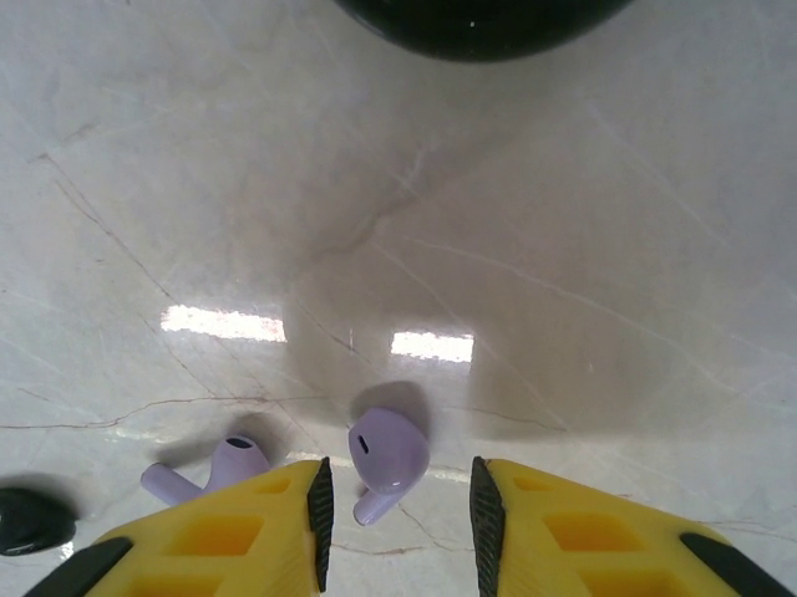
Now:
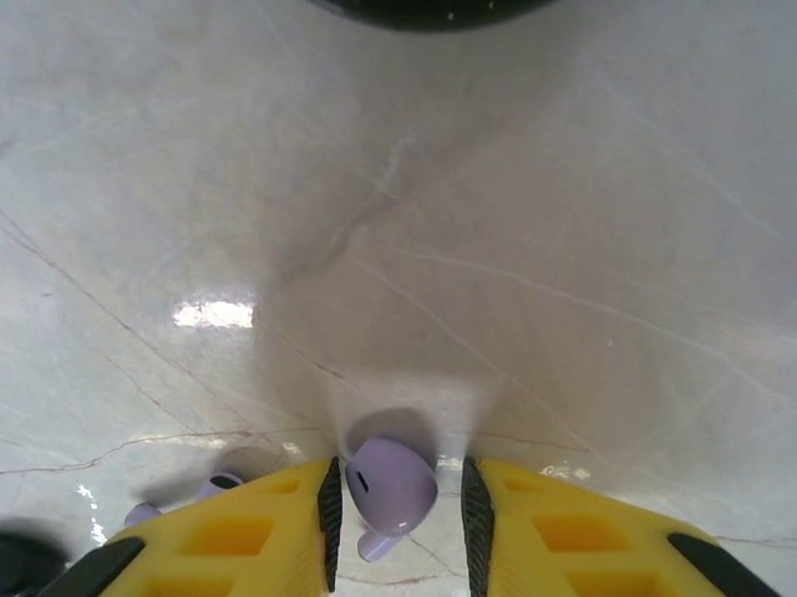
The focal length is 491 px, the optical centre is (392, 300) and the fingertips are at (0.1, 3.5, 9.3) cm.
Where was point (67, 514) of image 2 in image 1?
[84, 471]
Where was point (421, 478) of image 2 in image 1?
[416, 447]
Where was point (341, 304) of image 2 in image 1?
[361, 284]
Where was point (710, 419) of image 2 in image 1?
[670, 406]
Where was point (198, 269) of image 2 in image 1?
[239, 245]
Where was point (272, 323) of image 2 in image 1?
[298, 298]
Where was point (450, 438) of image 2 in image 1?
[444, 412]
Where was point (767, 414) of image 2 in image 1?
[719, 404]
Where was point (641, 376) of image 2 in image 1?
[614, 363]
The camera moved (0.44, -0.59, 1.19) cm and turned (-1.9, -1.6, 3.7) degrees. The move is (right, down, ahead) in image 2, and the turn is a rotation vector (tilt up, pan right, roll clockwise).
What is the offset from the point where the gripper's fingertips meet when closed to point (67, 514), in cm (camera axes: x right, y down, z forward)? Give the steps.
In image 1: (84, 471)
Lens distortion: small
Without the rotation = (84, 471) rotated by (1.9, 1.6, -3.7) degrees = (117, 469)
Parallax in x = 117 - 67 = 50 px
Pixels from centre = 117 - 392 = -275 px
Depth = (focal length * move right - pixels from centre * move ahead) / parallax = (491 * 0.44 - (-275) * 1.19) / 50 = (216.04 - (-327.25)) / 50 = 543.29 / 50 = 10.9 cm
Right of the camera = (x - centre x) * depth / focal length = (67 - 392) * 10.9 / 491 = -7.2 cm
Down from the camera = (y - centre y) * depth / focal length = (514 - 300) * 10.9 / 491 = 4.8 cm
From the fingertips = (right, down, depth) - fingertips = (-7.2, 4.8, 10.9) - (0.1, 3.5, 9.3) = (-7.3, 1.3, 1.6) cm
Would closing now pinch that exact spot? no
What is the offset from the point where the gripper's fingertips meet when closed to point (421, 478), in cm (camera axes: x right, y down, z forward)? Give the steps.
In image 1: (416, 447)
Lens distortion: small
Without the rotation = (416, 447) rotated by (1.9, 1.6, -3.7) degrees = (438, 427)
Parallax in y = 427 - 478 = -51 px
Pixels from centre = 427 - 300 = 127 px
Depth = (focal length * move down - pixels from centre * move ahead) / parallax = (491 * (-0.59) - 127 * 1.19) / (-51) = (-289.69 - 151.13) / (-51) = -440.82 / (-51) = 8.6 cm
Right of the camera = (x - centre x) * depth / focal length = (421 - 392) * 8.6 / 491 = 0.5 cm
Down from the camera = (y - centre y) * depth / focal length = (478 - 300) * 8.6 / 491 = 3.1 cm
From the fingertips = (right, down, depth) - fingertips = (0.5, 3.1, 8.6) - (0.1, 3.5, 9.3) = (0.4, -0.4, -0.7) cm
Would closing now pinch that exact spot? yes
